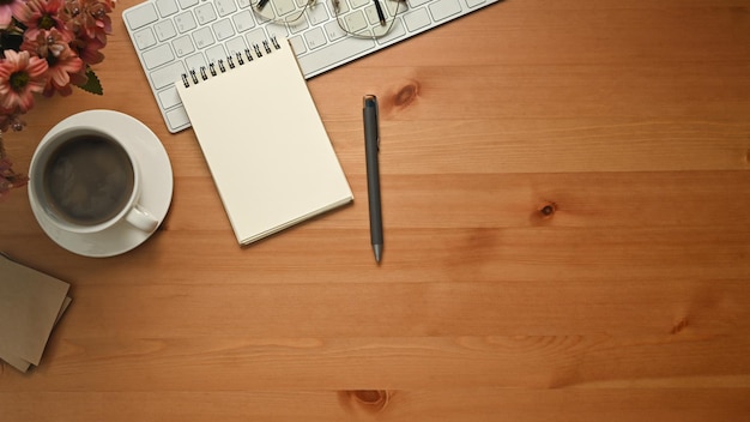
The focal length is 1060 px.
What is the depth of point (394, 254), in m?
0.907
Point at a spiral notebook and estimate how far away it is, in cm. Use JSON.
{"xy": [264, 139], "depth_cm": 90.3}
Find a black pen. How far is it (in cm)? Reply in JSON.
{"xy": [373, 173], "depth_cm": 90.1}
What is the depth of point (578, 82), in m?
0.917
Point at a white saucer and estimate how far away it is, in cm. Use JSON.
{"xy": [149, 188], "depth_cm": 89.7}
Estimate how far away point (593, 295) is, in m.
0.910
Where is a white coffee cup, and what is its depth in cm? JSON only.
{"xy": [88, 181], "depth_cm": 87.3}
